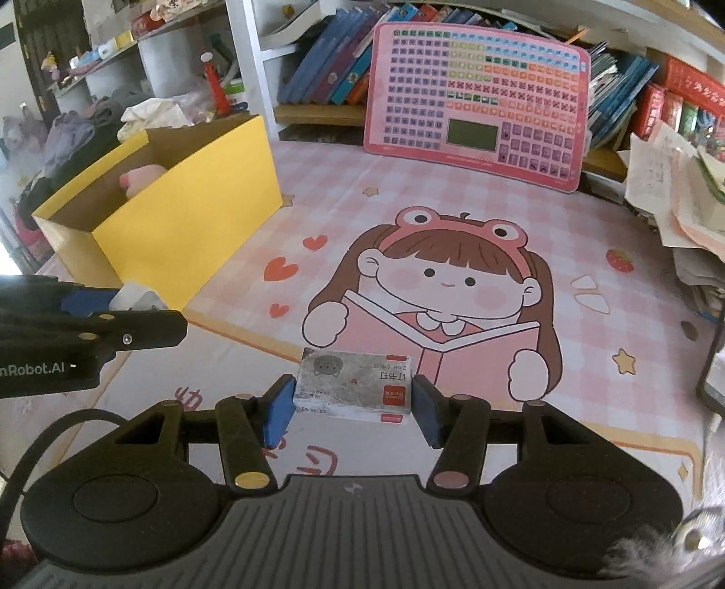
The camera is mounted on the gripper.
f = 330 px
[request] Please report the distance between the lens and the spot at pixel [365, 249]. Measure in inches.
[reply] The spot at pixel [365, 249] sits about 12.8 inches away.
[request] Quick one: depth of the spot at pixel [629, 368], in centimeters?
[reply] Depth: 20.3 centimeters.
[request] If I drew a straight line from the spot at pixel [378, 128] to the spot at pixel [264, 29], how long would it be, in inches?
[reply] About 13.1 inches, straight-line.
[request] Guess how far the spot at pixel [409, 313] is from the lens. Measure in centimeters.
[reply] Roughly 26.7 centimeters.
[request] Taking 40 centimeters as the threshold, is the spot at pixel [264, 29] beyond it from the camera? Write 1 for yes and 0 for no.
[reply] 1
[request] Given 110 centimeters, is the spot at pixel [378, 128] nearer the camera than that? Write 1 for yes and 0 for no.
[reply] 1
